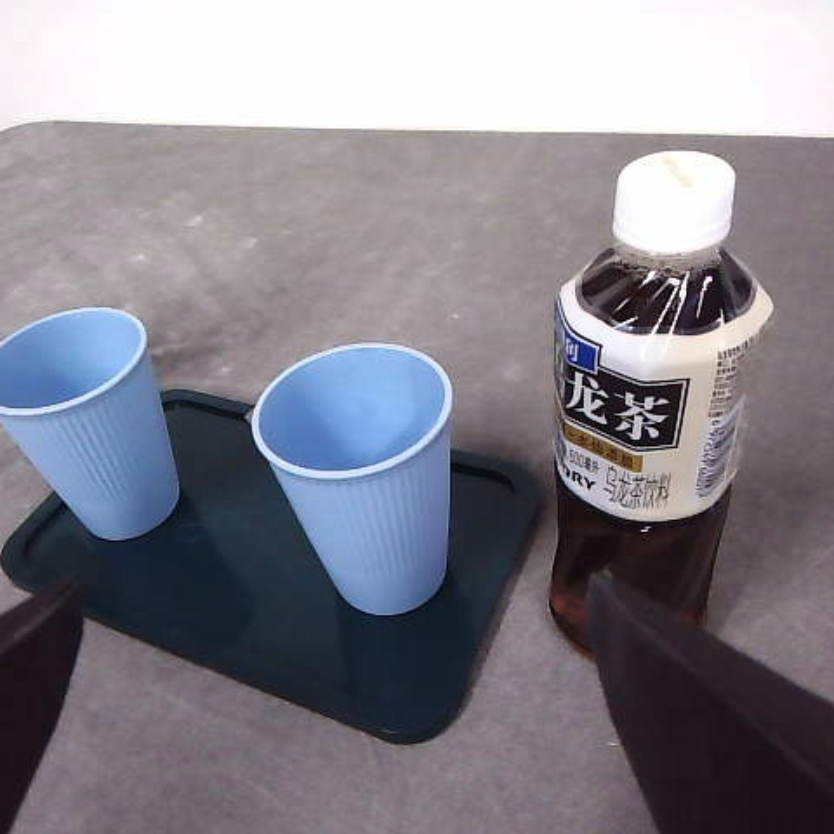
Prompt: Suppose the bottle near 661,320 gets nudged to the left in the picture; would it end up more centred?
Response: yes

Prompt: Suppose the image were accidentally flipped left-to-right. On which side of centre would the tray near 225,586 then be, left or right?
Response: right

